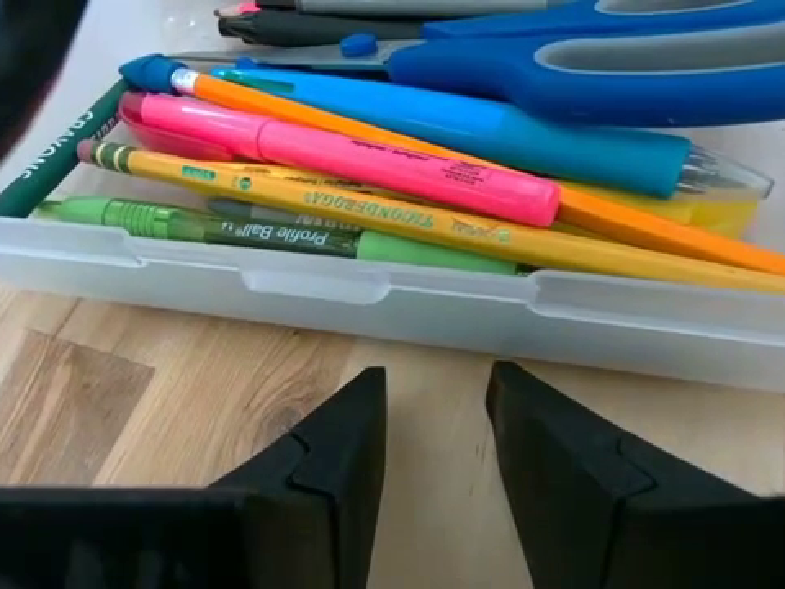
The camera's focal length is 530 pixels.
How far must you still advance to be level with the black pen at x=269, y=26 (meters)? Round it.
0.05 m.
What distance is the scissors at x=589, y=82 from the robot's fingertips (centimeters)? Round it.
6 cm.
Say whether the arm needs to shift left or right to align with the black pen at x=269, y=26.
Left.
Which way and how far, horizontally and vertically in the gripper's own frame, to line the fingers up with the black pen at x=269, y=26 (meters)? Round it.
Left: 0.04 m and up: 0.08 m.
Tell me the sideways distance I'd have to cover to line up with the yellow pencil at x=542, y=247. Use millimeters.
Right: 14 mm.
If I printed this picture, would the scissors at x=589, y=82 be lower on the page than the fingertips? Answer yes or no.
No.
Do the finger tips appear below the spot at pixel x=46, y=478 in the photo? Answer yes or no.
No.
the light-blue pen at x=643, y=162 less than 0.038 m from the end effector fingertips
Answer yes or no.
No.
